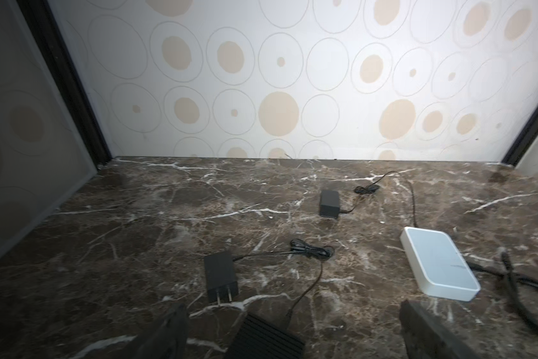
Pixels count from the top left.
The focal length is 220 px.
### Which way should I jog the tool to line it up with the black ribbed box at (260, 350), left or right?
left

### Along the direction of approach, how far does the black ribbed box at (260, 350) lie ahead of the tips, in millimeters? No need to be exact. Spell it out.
fifty-seven millimetres

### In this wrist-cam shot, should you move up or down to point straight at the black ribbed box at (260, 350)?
down

